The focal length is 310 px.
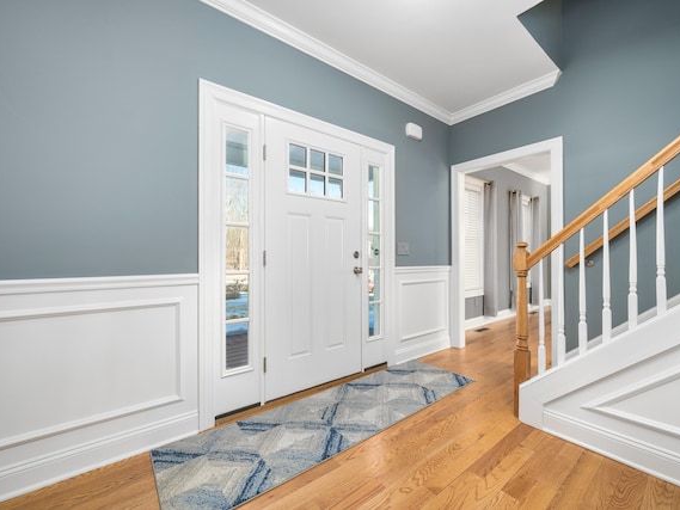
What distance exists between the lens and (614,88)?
230 centimetres

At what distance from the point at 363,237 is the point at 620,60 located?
236 centimetres

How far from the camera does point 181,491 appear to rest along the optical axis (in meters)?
1.38

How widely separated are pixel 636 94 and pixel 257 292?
10.1 feet

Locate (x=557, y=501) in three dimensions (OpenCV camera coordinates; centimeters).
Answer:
(92, 104, 127)

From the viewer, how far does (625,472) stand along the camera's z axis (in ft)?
4.69

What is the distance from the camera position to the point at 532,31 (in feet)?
7.33

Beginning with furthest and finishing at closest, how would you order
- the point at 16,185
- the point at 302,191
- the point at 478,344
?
the point at 478,344 > the point at 302,191 > the point at 16,185

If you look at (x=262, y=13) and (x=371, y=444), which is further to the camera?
(x=262, y=13)

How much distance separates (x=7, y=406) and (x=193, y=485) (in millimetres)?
861

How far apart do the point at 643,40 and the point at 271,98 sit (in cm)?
271

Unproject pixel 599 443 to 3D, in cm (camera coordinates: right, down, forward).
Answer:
(136, 99, 157)

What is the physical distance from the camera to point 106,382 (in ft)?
5.20

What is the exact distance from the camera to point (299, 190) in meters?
2.31

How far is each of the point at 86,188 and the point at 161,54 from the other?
852 millimetres

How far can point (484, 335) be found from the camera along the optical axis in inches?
156

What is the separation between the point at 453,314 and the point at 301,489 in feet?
8.39

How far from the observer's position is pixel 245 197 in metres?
2.07

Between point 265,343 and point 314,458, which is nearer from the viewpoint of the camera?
point 314,458

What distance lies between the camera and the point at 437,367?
2.84 metres

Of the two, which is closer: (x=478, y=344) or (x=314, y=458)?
(x=314, y=458)

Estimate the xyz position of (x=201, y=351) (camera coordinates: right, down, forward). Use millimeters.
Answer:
(-812, 572, 1851)

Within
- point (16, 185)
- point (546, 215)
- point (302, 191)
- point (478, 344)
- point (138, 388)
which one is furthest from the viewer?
point (546, 215)
